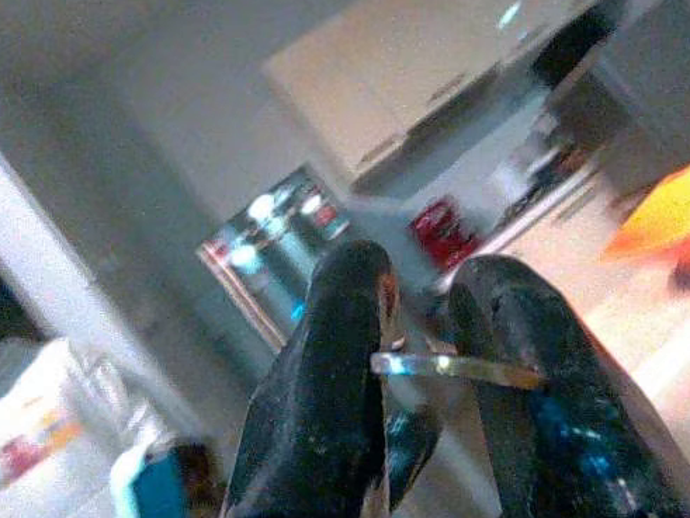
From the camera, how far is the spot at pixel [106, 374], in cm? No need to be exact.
144 centimeters
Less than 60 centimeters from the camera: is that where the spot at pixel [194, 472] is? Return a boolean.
True
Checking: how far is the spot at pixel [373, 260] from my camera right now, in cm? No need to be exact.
9 centimeters
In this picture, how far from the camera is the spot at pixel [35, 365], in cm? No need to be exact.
137 centimeters
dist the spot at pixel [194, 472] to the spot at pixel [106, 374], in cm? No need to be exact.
130 centimeters
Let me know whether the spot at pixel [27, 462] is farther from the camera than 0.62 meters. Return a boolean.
True
